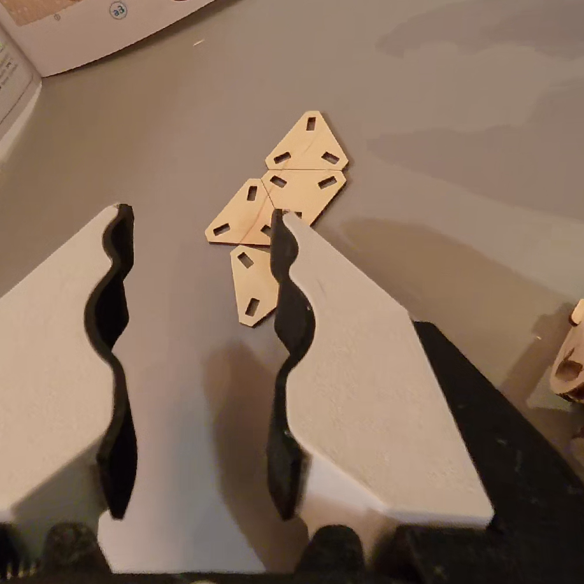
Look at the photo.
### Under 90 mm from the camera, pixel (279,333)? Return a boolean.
false

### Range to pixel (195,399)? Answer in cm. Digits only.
16.4

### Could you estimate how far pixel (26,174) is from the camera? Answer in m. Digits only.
0.206

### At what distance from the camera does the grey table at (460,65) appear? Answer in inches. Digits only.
7.7

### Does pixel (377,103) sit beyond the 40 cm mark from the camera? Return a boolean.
false

